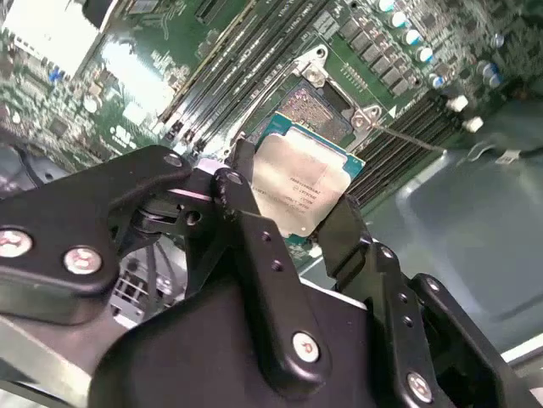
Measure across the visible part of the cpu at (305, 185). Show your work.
True size: about 4.3 cm
Endpoints: (253, 155), (335, 203)
Apparent size = sqrt((335 - 253)^2 + (203 - 155)^2) = 95 px
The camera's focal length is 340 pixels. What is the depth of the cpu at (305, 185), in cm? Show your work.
Distance = focal length * true size / apparent size = 340 * 4.3 / 95 = 15.4 cm
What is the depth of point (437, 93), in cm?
22.5
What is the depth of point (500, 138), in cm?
22.2
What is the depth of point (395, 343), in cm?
7.6
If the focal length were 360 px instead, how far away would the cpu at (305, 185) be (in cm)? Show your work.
Distance = focal length * true size / apparent size = 360 * 4.3 / 95 = 16.3 cm
